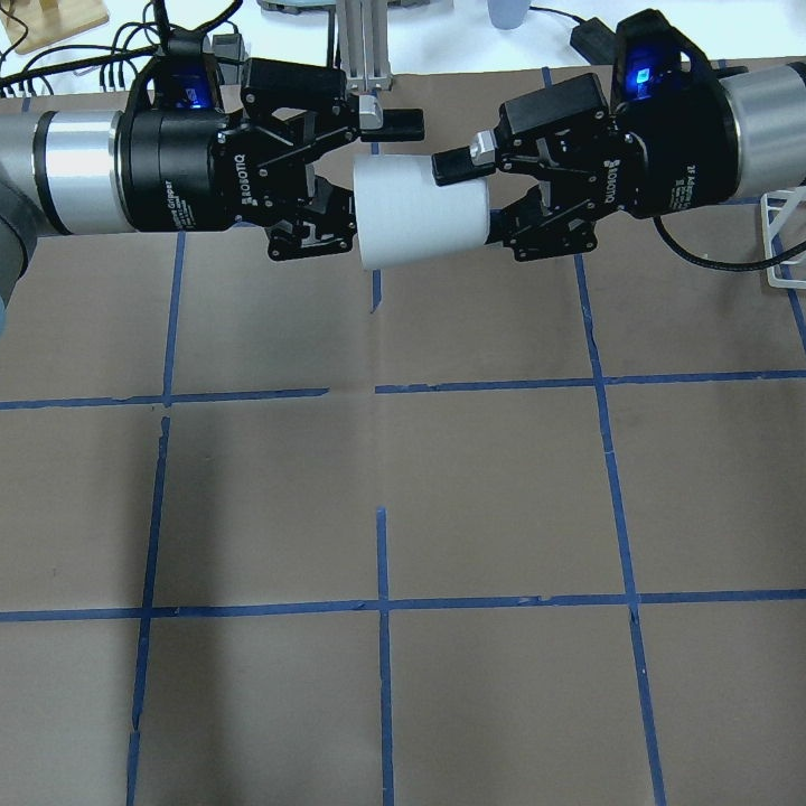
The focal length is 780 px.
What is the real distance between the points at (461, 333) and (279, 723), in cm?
46.3
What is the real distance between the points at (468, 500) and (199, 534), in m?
0.287
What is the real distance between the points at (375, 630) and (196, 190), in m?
0.481
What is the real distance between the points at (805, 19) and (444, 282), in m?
0.764
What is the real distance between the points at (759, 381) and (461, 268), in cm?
35.7
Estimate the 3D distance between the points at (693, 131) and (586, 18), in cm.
87.0
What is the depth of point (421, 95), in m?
1.059
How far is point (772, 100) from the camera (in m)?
0.459
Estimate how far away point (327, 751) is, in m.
0.733
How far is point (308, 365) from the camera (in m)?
0.902
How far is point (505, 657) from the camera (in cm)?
76.2
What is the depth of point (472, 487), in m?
0.833
